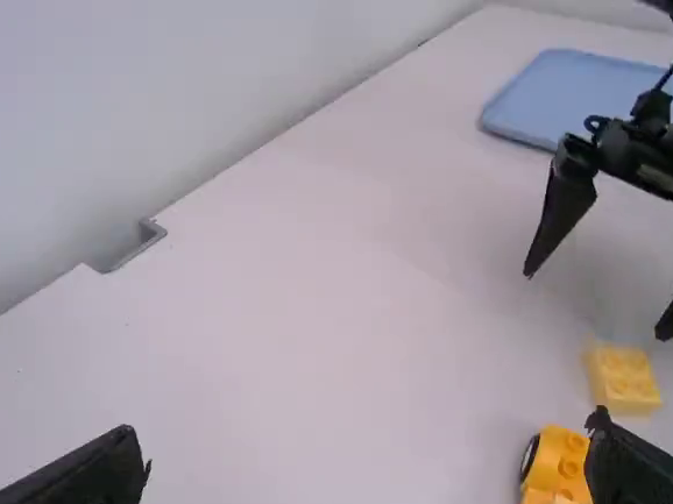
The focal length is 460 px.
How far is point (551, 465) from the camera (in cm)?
23.7
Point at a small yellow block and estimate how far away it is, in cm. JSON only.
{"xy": [623, 381], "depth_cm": 28.1}
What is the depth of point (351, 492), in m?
0.255
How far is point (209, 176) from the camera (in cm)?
48.3
